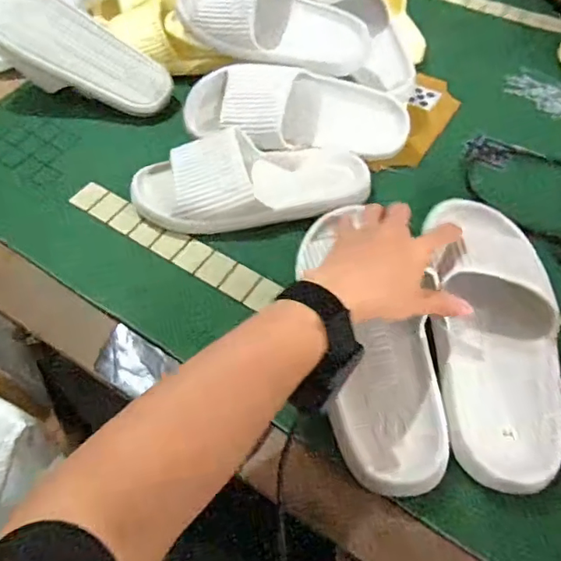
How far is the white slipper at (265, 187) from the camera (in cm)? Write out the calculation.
Opposite edges: (131, 201), (364, 162)
Actual size across the line of sight ≈ 26.2 cm
Apparent size = sqrt((364 - 131)^2 + (201 - 162)^2) = 236 px
Focal length ≈ 530 px
Depth = focal length * actual size / apparent size = 530 * 26.2 / 236 = 58.8 cm
